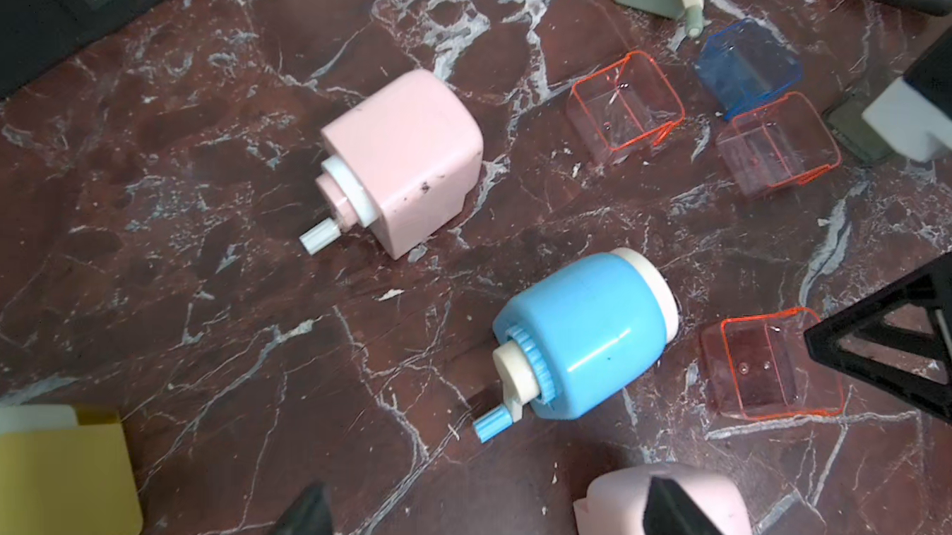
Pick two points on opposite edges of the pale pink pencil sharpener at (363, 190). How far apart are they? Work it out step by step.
Actual size ≈ 11.5 cm
Endpoints: (301, 237), (469, 113)
Size in the image = √((469 - 301)² + (237 - 113)²) = 209 px
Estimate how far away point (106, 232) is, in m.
0.265
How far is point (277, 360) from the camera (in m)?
0.257
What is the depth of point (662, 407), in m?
0.279
